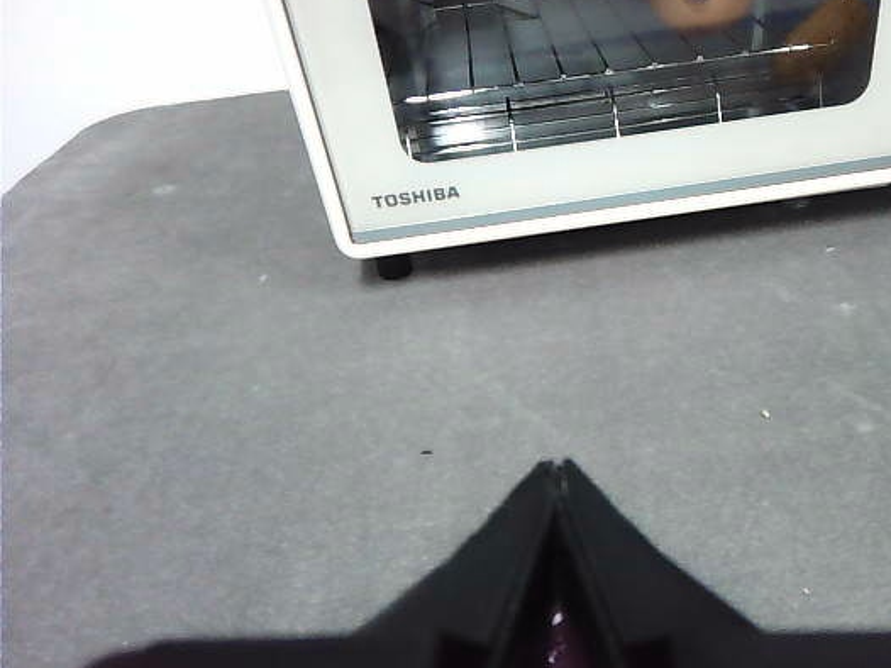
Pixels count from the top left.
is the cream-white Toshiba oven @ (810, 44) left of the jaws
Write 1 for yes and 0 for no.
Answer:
0
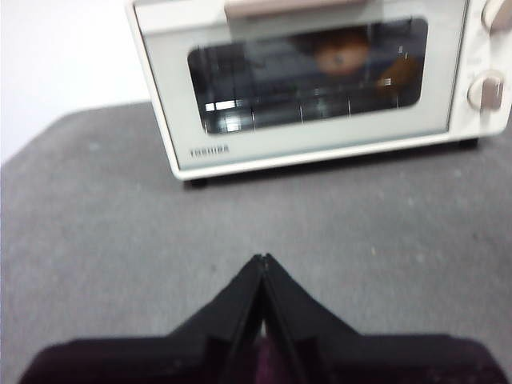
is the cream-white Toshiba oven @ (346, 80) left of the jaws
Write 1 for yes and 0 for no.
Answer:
0
